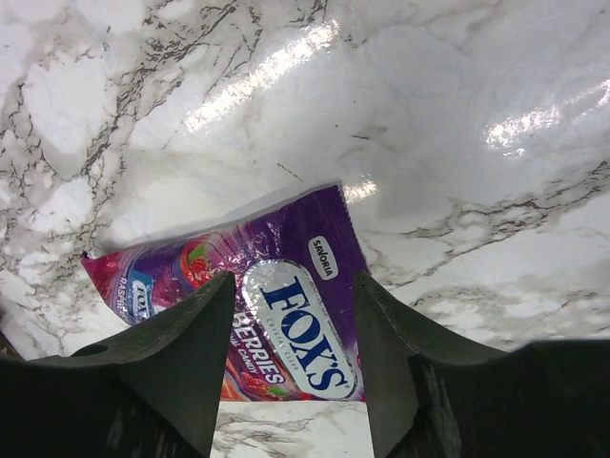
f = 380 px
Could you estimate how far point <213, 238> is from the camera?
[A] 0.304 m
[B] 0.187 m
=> B
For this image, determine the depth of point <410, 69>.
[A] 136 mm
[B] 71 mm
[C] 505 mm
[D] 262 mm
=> A
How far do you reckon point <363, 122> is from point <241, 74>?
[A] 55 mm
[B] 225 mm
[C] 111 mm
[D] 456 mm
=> A
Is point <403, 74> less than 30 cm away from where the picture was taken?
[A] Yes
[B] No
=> A
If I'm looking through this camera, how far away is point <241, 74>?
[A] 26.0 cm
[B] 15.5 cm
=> B
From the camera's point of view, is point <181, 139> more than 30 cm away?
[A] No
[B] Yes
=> A
